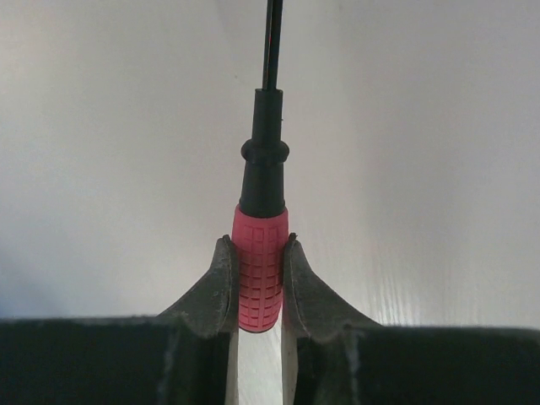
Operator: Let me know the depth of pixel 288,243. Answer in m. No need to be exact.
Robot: I'd estimate 0.13 meters.
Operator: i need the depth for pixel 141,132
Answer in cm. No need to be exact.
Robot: It's 22 centimeters away.
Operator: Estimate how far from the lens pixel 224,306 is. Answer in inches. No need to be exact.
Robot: Pixel 224,306 sits about 3 inches away.
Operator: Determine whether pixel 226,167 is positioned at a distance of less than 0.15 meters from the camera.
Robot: no
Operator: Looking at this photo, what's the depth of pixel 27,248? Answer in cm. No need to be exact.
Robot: Roughly 25 centimeters.
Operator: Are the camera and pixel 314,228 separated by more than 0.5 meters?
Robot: no
